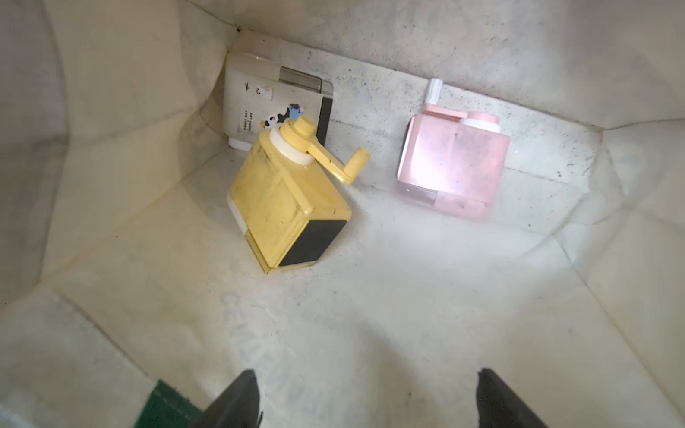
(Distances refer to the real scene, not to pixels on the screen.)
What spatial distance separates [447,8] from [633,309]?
0.639 feet

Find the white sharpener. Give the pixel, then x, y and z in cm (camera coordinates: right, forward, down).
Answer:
(267, 103), at (-5.8, 23.6, -8.1)

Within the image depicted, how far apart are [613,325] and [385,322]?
0.13m

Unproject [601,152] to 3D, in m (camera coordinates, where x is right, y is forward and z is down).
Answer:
(0.220, 0.229, -0.048)

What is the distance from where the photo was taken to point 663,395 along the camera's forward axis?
9.8cm

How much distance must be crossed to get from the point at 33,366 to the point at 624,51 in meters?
0.30

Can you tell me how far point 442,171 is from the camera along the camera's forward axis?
220mm

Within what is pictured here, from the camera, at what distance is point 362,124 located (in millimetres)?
267

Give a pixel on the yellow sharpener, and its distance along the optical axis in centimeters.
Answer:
(286, 206), 18.7 centimeters

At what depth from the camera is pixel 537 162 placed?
254mm

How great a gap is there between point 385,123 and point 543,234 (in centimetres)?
17.8

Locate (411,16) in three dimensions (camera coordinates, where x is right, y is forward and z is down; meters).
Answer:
(0.049, 0.201, -0.127)

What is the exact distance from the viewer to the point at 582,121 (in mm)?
228

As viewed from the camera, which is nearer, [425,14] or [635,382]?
[635,382]

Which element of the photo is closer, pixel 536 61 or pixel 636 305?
pixel 636 305

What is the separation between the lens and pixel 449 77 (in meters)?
0.24

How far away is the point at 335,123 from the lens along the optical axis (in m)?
0.27

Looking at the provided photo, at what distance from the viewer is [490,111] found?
0.815ft

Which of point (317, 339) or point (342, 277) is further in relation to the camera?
point (342, 277)

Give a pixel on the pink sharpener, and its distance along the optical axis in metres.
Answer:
(450, 165), 0.218 metres
